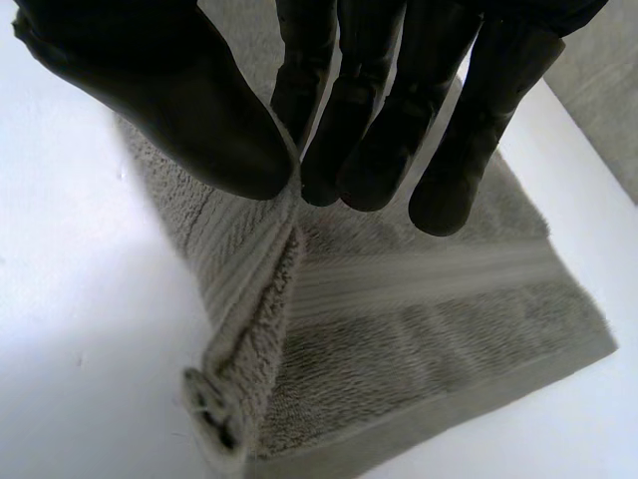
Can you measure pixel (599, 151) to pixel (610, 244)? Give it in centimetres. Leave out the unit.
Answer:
19.4
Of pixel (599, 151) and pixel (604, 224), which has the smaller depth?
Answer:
pixel (604, 224)
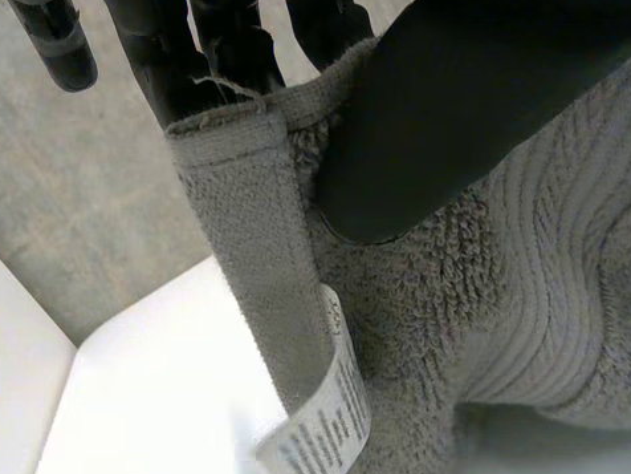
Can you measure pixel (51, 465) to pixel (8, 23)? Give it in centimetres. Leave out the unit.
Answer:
46.2
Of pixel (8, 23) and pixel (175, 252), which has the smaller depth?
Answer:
pixel (8, 23)
